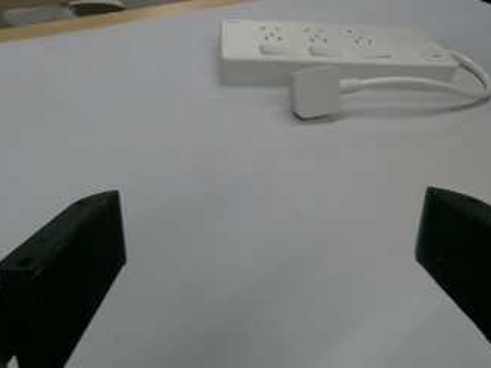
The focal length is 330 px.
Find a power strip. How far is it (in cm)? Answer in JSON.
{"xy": [269, 49], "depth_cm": 29.0}
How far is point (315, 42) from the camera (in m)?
0.311
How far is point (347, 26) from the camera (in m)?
0.340
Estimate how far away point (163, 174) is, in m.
0.217
